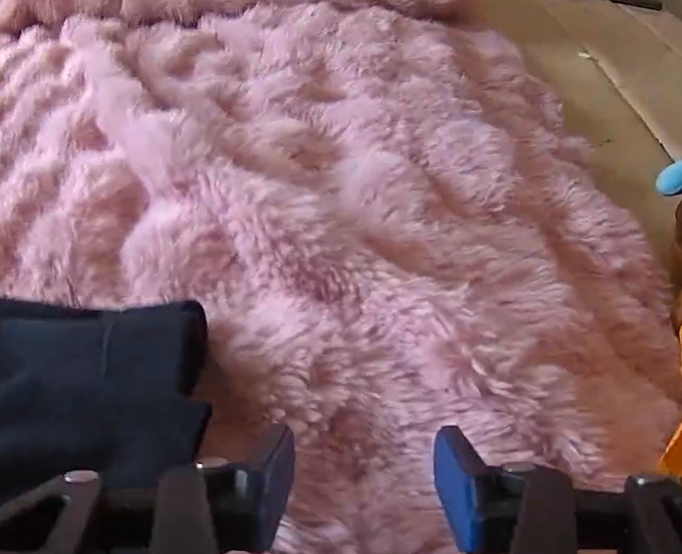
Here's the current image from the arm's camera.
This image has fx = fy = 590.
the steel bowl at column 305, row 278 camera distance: not in frame
the point at column 143, row 372 camera range: 0.206 m
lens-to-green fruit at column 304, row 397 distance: can't see any green fruit
camera-to-point at column 45, row 196 distance: 0.347 m
